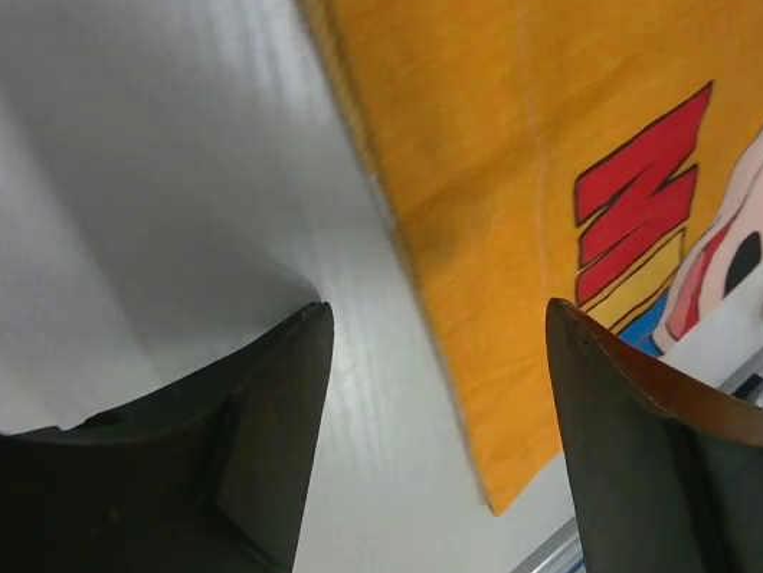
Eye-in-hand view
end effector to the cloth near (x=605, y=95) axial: 0.063m
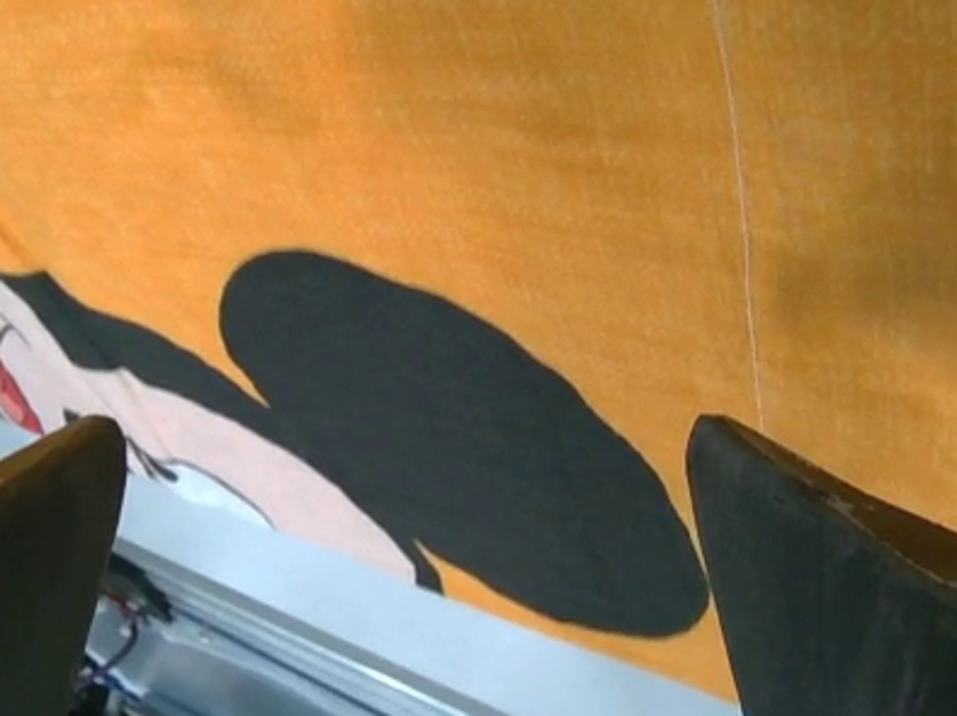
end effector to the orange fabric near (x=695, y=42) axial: 0.029m
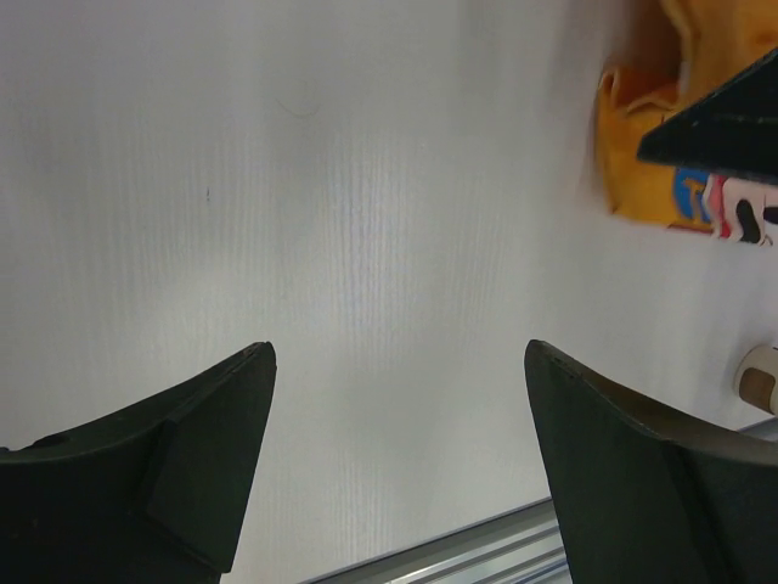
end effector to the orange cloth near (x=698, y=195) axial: 0.192m
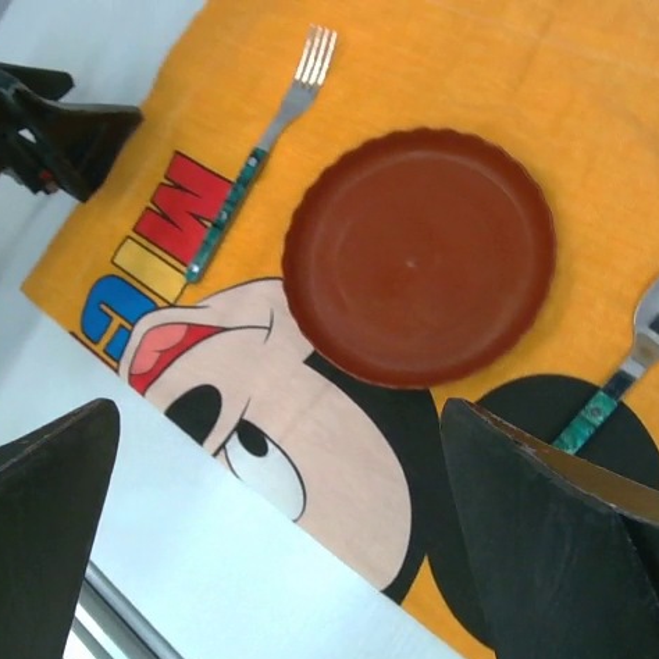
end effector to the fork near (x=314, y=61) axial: 0.353m
